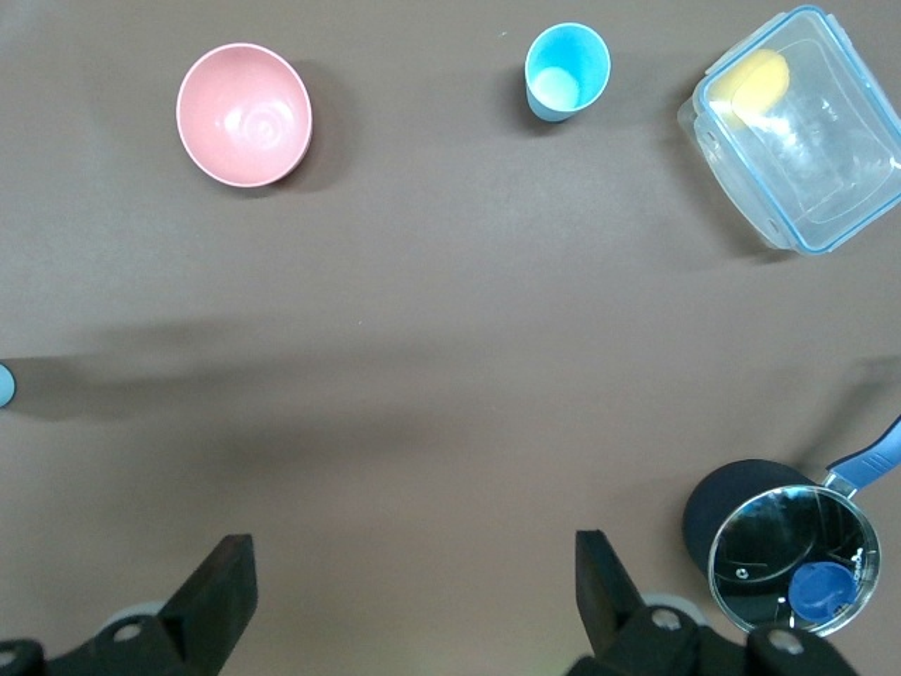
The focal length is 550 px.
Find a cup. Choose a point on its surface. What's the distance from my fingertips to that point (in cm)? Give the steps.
Where the fingertips would meet: at (418, 538), depth ≈ 16.4 cm
Cup: at (568, 59), depth ≈ 54.4 cm
Forward = object depth - fingertip depth = 54.4 - 16.4 = 38.0 cm
Right of the fingertips ≈ 12.5 cm
Down from the fingertips ≈ -34.2 cm
Straight-line distance = √(forward² + right² + down²) = √(38.0² + 12.5² + (-34.2)²) = 52.6 cm
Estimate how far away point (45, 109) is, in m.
0.580
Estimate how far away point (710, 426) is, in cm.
61.3
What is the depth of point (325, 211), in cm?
58.9
